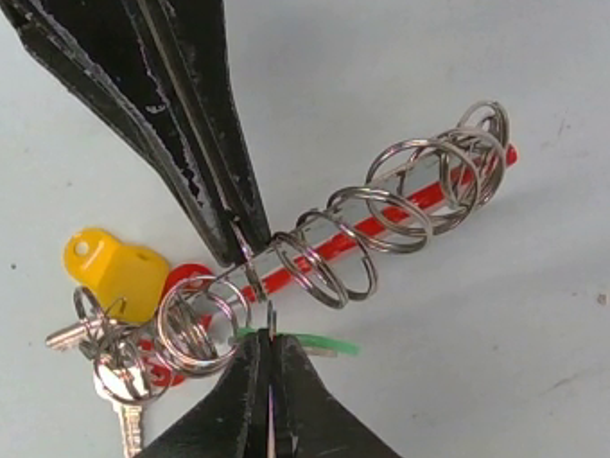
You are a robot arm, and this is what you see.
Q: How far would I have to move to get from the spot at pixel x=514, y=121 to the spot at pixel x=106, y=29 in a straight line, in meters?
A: 0.205m
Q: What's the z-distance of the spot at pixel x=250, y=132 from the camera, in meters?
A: 0.292m
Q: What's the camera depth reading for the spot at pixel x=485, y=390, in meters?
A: 0.275m
